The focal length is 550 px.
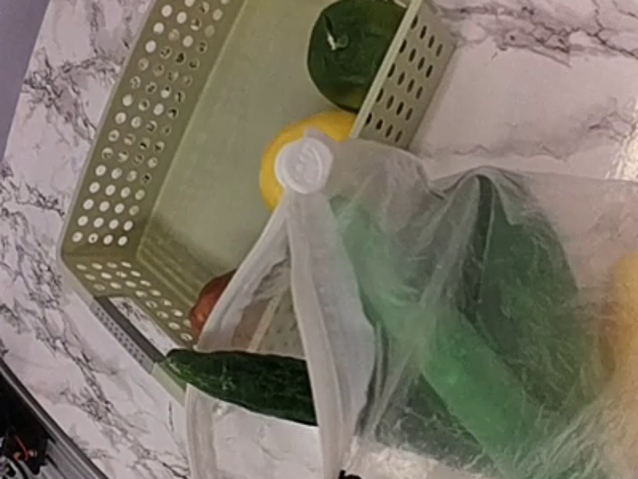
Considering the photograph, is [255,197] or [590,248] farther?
[255,197]

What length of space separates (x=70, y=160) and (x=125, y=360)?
22.4 centimetres

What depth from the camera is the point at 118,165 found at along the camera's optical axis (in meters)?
0.414

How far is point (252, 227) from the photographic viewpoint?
0.410 metres

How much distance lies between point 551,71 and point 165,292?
323 millimetres

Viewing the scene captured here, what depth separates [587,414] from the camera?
255 mm

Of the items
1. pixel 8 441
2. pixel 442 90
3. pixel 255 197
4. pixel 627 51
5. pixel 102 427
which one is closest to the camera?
pixel 627 51

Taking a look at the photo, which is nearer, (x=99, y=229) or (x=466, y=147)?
(x=466, y=147)

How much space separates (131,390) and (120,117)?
0.824ft

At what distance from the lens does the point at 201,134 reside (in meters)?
0.442

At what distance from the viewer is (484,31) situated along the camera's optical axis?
32.6 centimetres

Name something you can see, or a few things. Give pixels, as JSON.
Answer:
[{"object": "zipper", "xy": [319, 310]}]

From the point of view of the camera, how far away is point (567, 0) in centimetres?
29.8

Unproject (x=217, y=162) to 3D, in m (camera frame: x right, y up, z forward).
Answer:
(-0.081, 0.061, 0.431)

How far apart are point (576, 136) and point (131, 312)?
390 millimetres

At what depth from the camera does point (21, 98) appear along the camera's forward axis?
0.623 meters

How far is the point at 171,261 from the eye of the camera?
45.0 centimetres

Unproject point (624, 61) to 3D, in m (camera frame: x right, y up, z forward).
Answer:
(0.181, 0.104, 0.280)
